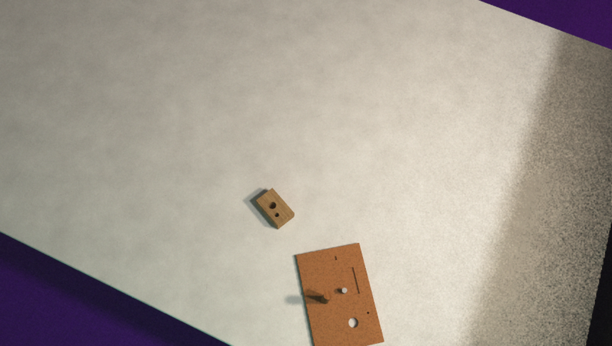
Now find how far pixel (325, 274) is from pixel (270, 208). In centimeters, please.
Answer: 17.6 centimetres.
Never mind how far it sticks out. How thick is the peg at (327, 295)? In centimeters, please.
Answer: 1.6 centimetres.
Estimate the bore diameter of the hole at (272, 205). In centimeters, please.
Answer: 1.6 centimetres.
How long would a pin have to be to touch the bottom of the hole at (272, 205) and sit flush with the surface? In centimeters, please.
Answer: 2.1 centimetres.
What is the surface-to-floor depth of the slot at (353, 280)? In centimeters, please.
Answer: 0.3 centimetres.
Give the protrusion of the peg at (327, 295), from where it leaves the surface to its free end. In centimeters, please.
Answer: 6.0 centimetres.
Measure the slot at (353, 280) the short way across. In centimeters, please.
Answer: 1.2 centimetres.
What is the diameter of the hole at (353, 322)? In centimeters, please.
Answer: 1.9 centimetres.
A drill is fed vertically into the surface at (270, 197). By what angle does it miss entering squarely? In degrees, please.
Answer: 1°.
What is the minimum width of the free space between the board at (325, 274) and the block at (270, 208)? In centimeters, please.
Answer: 6.8 centimetres.
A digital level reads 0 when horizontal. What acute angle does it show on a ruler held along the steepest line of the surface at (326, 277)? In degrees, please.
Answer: 0°.
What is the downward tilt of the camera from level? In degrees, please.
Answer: 67°.
